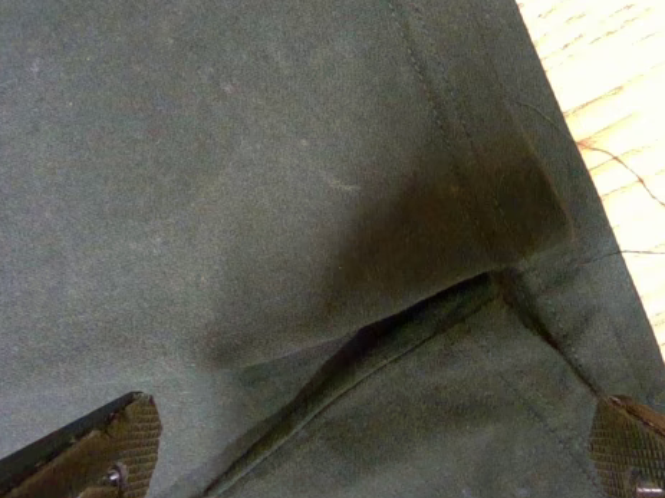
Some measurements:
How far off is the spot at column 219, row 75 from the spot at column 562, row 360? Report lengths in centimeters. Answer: 13.2
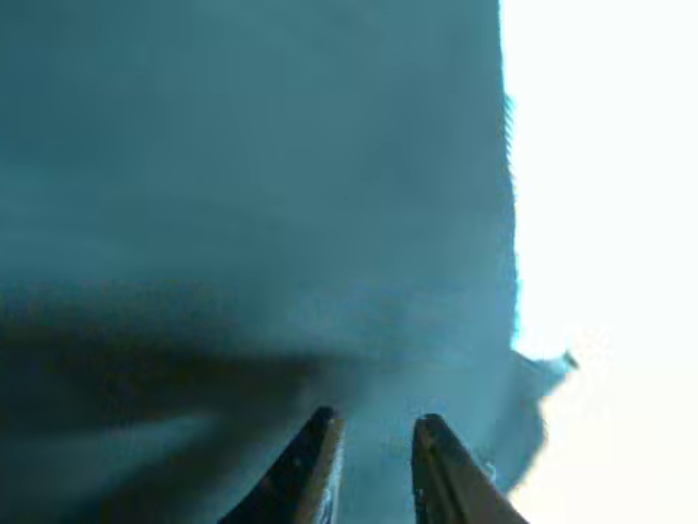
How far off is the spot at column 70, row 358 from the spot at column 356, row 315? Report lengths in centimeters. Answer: 5.3
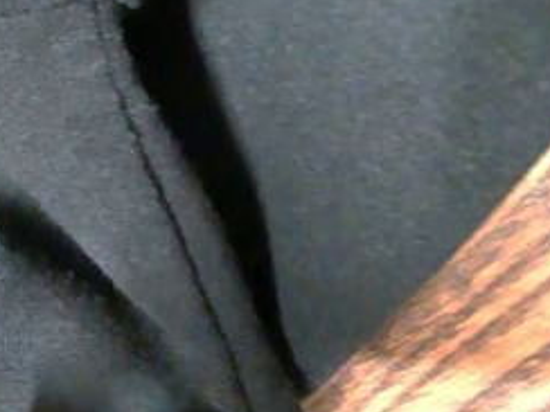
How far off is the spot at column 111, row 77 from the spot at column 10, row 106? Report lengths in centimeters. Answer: 1.4
